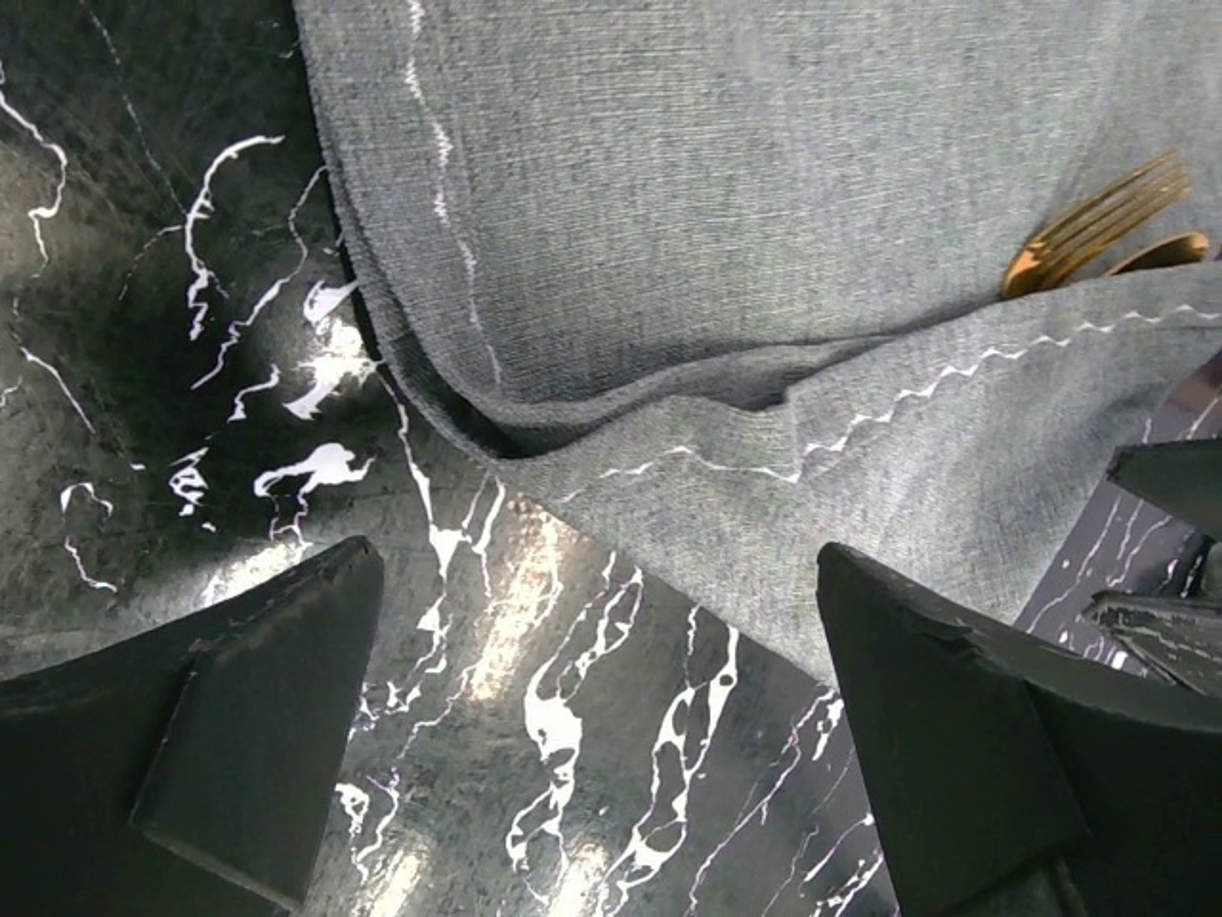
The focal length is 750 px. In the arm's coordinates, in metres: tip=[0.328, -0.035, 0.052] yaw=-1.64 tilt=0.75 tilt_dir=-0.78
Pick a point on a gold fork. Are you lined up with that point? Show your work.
Gold fork: at (1083, 230)
Spot straight below the gripper: (534, 509)
Error right in the image ≈ 0.207 m
Error up in the image ≈ 0.063 m
Image right, in the arm's axes = (cos(yaw), sin(yaw)) = (cos(-1.64), sin(-1.64)) = (-0.069, -0.998)
Image up, in the arm's axes = (-sin(yaw), cos(yaw)) = (0.998, -0.069)
Move = error right × image right + error up × image up = 0.207 × (-0.069, -0.998) + 0.063 × (0.998, -0.069) = (0.049, -0.211) m
Goal = tip + move = (0.328, -0.035) + (0.049, -0.211) = (0.377, -0.246) m
Distance to move = √(0.049² + (-0.211)²) = 0.217 m
Lined up (within 0.02 m)? 0.217 ≥ 0.02, so no
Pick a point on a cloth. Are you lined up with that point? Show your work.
Cloth: at (680, 249)
Spot straight below the gripper: (534, 509)
Error right in the image ≈ 0.044 m
Error up in the image ≈ 0.058 m
Image right, in the arm's axes = (cos(yaw), sin(yaw)) = (cos(-1.64), sin(-1.64)) = (-0.069, -0.998)
Image up, in the arm's axes = (-sin(yaw), cos(yaw)) = (0.998, -0.069)
Move = error right × image right + error up × image up = 0.044 × (-0.069, -0.998) + 0.058 × (0.998, -0.069) = (0.055, -0.048) m
Goal = tip + move = (0.328, -0.035) + (0.055, -0.048) = (0.383, -0.083) m
Distance to move = √(0.055² + (-0.048)²) = 0.073 m
Lined up (within 0.02 m)? 0.073 ≥ 0.02, so no
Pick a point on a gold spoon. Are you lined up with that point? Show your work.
Gold spoon: at (1180, 249)
Spot straight below the gripper: (534, 509)
Error right in the image ≈ 0.248 m
Error up in the image ≈ 0.057 m
Image right, in the arm's axes = (cos(yaw), sin(yaw)) = (cos(-1.64), sin(-1.64)) = (-0.069, -0.998)
Image up, in the arm's axes = (-sin(yaw), cos(yaw)) = (0.998, -0.069)
Move = error right × image right + error up × image up = 0.248 × (-0.069, -0.998) + 0.057 × (0.998, -0.069) = (0.040, -0.251) m
Goal = tip + move = (0.328, -0.035) + (0.040, -0.251) = (0.368, -0.286) m
Distance to move = √(0.040² + (-0.251)²) = 0.254 m
Lined up (within 0.02 m)? 0.254 ≥ 0.02, so no
